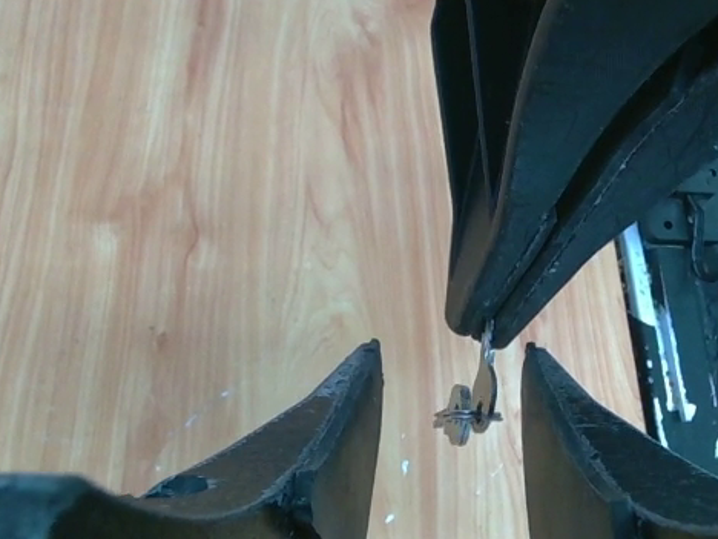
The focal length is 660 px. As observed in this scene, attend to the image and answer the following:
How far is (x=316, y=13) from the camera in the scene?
17.69 inches

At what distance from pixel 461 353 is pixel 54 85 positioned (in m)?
0.281

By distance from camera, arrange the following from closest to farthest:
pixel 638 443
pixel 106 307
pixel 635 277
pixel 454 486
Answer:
pixel 638 443 < pixel 454 486 < pixel 106 307 < pixel 635 277

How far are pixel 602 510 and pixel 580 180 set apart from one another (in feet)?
0.233

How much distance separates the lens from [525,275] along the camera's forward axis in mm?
140

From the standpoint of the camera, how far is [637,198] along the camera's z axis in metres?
0.120

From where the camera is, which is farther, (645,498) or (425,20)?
(425,20)

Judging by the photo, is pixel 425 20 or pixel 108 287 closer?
pixel 108 287

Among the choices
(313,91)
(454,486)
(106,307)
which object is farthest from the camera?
(313,91)

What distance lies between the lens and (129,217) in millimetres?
384

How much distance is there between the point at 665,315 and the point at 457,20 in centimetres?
29.6

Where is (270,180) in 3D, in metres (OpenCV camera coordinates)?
(-0.050, -0.052, 0.399)

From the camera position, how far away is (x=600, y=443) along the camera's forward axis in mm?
87

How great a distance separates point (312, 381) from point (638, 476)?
288 millimetres

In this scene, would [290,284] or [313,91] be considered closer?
[290,284]

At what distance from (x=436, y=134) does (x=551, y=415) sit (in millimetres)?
339

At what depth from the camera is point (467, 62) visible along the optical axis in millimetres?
153

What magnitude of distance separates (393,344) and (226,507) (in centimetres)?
30.1

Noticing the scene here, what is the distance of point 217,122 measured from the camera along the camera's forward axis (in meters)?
0.412

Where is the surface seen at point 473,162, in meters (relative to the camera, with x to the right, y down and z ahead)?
(0.027, -0.026, 0.156)

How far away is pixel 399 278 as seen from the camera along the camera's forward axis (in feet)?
1.247

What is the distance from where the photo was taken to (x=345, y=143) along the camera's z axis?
0.412 m

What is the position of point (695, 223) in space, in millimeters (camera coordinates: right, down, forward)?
(213, -29, 395)
